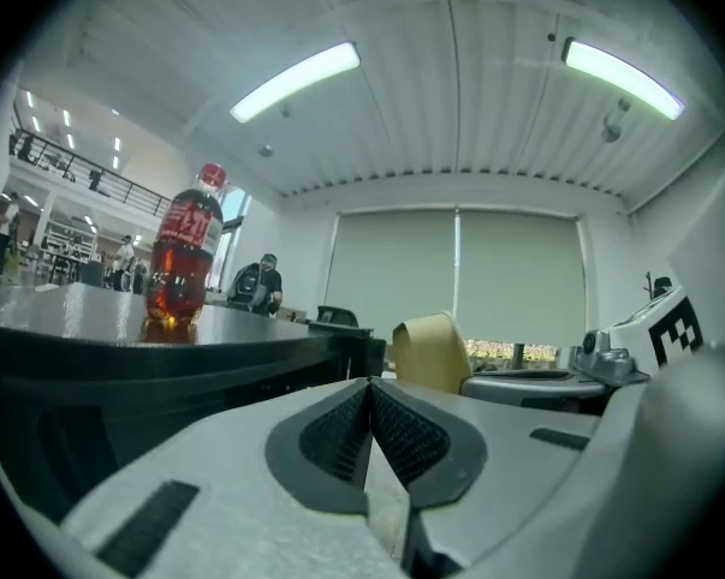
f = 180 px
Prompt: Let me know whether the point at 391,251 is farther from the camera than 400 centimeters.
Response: Nope

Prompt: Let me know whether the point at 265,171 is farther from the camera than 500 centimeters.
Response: Nope

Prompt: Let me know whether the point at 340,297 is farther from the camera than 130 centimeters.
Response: Yep

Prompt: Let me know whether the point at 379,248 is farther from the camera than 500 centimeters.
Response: Nope

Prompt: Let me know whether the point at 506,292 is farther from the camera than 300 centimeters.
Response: Nope

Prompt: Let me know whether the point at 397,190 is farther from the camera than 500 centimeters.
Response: Nope

